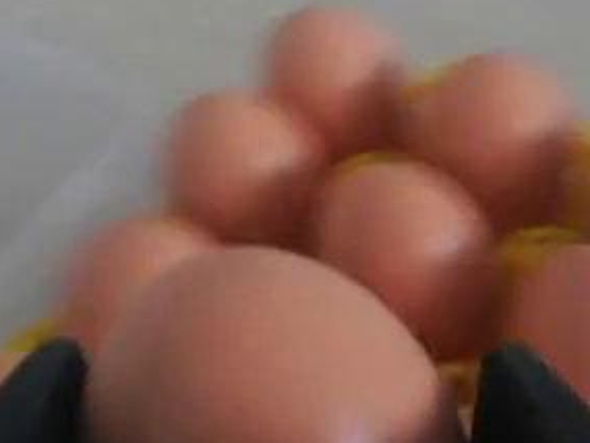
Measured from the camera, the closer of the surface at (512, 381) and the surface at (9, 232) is the surface at (512, 381).
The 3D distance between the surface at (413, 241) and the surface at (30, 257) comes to 0.143 m.
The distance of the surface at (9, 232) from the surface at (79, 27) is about 0.108 m.
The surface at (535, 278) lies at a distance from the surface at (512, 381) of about 0.121 m.
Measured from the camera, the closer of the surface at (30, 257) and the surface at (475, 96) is the surface at (475, 96).
